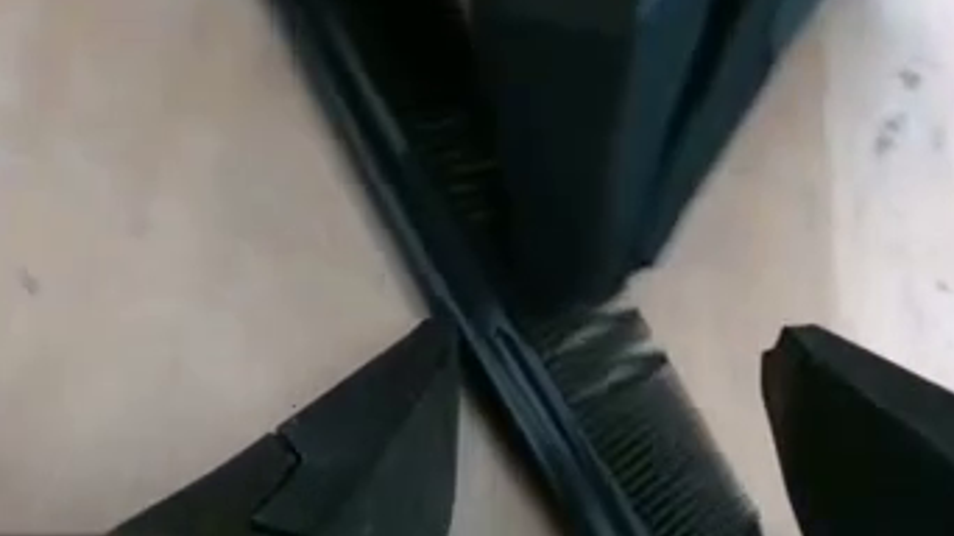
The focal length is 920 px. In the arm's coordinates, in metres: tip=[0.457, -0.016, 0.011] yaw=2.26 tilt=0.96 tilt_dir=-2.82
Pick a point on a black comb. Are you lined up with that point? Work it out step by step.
Black comb: pixel (436, 138)
Going straight down, the gripper lands at: (595, 373)
Offset right in the image ≈ -0.024 m
Offset up in the image ≈ 0.026 m
Image right, in the arm's axes = (cos(yaw), sin(yaw)) = (cos(2.26), sin(2.26)) = (-0.636, 0.772)
Image up, in the arm's axes = (-sin(yaw), cos(yaw)) = (-0.772, -0.636)
Move = offset right × image right + offset up × image up = -0.024 × (-0.636, 0.772) + 0.026 × (-0.772, -0.636) = (-0.005, -0.035) m
New position = tip + move = (0.457, -0.016) + (-0.005, -0.035) = (0.452, -0.051) m
Distance to move = √((-0.005)² + (-0.035)²) = 0.035 m
Lined up (within 0.02 m)? 0.035 ≥ 0.02, so no
